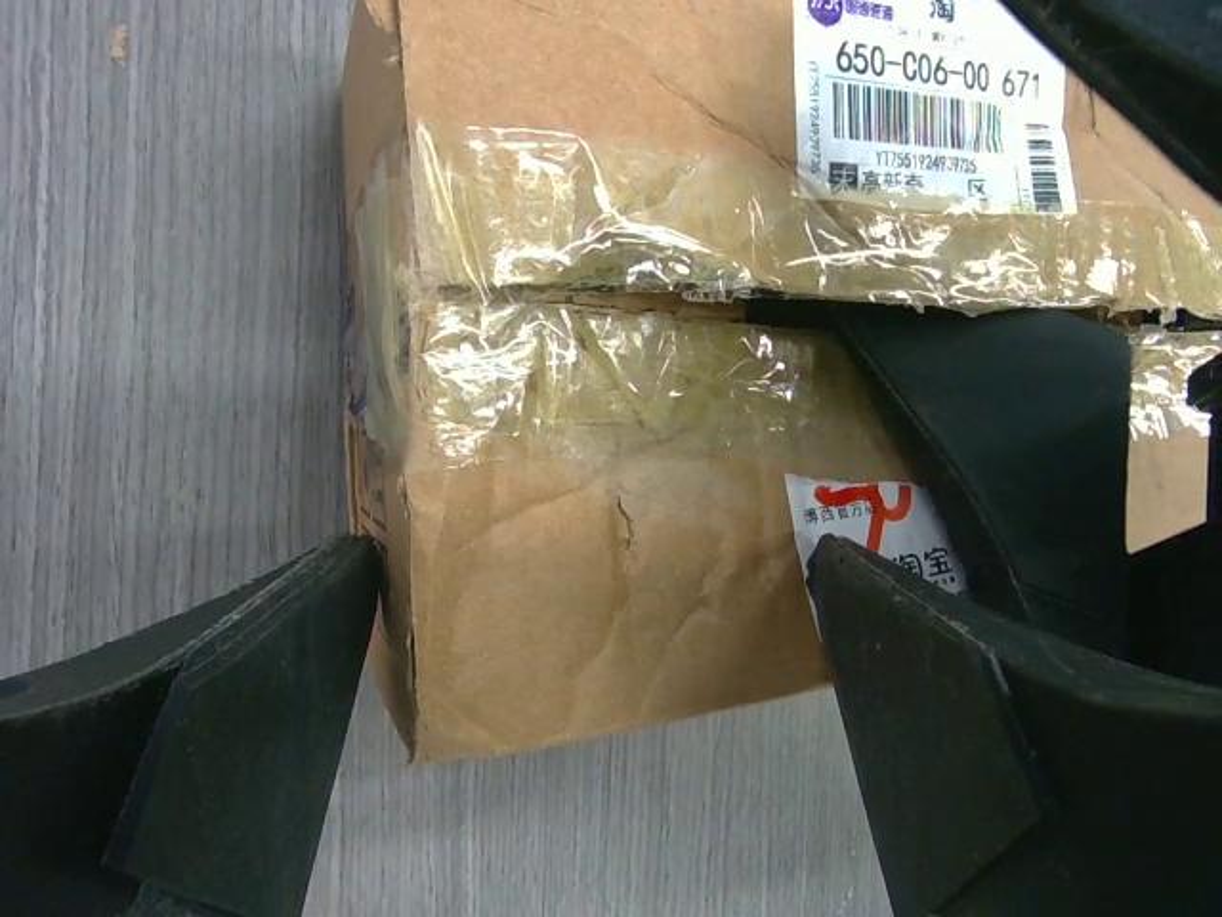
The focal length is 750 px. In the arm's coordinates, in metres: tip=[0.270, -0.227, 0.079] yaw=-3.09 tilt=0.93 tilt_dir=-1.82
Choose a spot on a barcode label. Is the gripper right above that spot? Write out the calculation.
Barcode label: pixel (867, 113)
Spot straight below the gripper: (596, 554)
Error right in the image ≈ 0.046 m
Error up in the image ≈ 0.086 m
Image right, in the arm's axes = (cos(yaw), sin(yaw)) = (cos(-3.09), sin(-3.09)) = (-0.999, -0.052)
Image up, in the arm's axes = (-sin(yaw), cos(yaw)) = (0.052, -0.999)
Move = error right * image right + error up * image up = 0.046 * (-0.999, -0.052) + 0.086 * (0.052, -0.999) = (-0.041, -0.088) m
Goal = tip + move = (0.270, -0.227) + (-0.041, -0.088) = (0.229, -0.315) m
Length of the move = sqrt((-0.041)^2 + (-0.088)^2) = 0.097 m
Lined up (within 0.02 m)? 0.097 >= 0.02, so no
